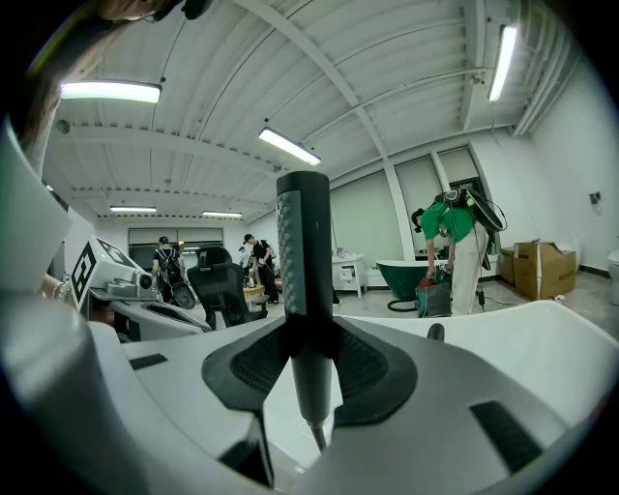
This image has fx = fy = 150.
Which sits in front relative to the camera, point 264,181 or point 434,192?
That would be point 434,192.

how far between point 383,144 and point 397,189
I get 0.9 meters.

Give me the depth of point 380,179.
Somewhere near 2.9 meters.

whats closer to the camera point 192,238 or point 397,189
Point 397,189.

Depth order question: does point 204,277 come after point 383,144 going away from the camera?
Nope

